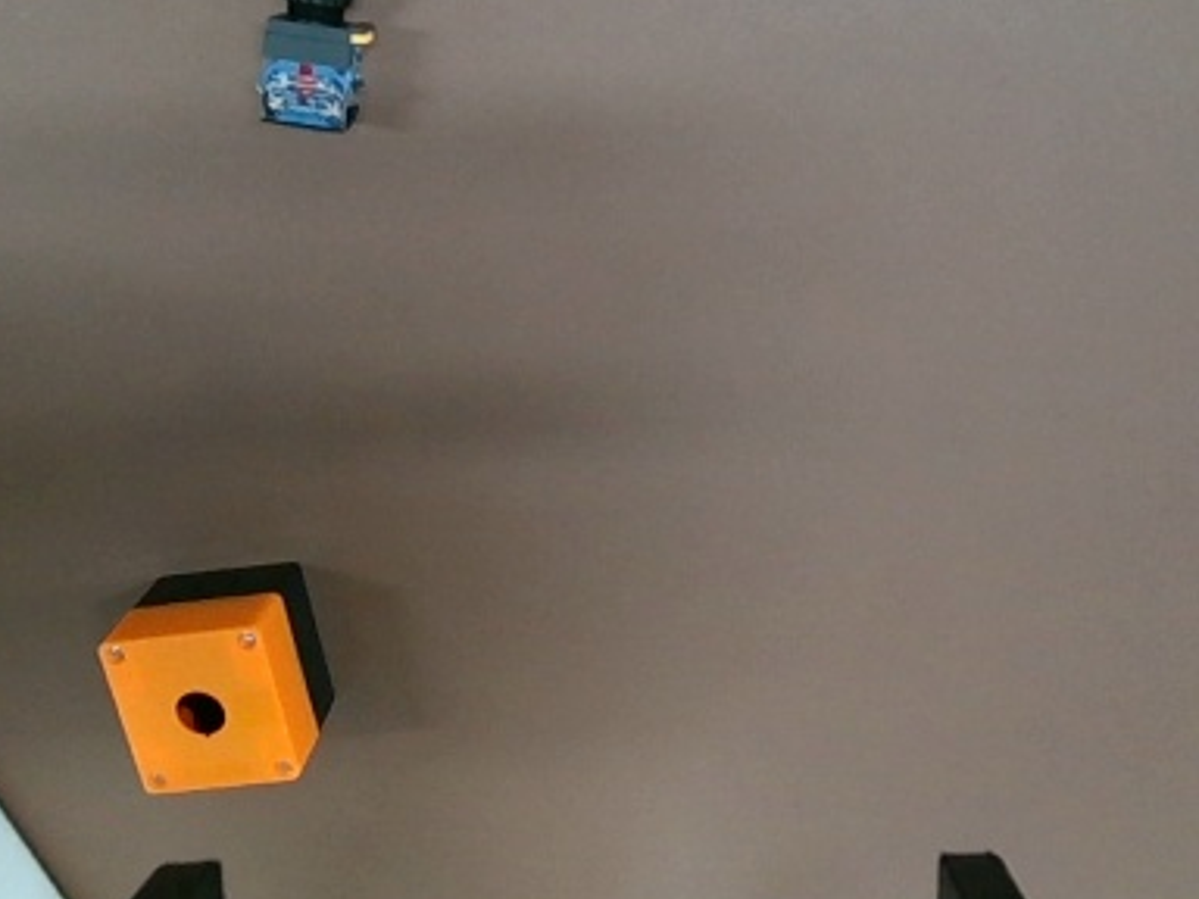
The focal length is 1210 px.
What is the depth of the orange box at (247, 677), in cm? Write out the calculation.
Real size ≈ 8.9 cm
Edge pixels: (114, 692), (322, 669)
Size in pixels = √((322 − 114)² + (692 − 669)²) = 209 px
Distance = focal length × real size / size in pixels = 1210 × 8.9 / 209 = 51.5 cm
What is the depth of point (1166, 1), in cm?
47.6
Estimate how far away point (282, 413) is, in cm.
54.3
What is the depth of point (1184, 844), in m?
0.618
